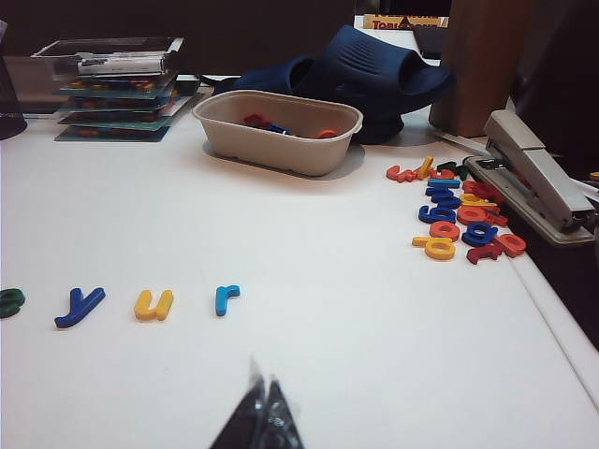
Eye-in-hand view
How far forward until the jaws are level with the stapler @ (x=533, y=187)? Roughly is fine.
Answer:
11 inches
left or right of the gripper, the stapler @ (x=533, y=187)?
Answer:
Right
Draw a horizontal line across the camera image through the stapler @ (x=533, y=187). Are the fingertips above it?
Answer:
No
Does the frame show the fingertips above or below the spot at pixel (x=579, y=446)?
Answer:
Above
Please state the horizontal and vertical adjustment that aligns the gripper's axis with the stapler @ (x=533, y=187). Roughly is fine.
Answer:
Right: 8 inches, down: 4 inches
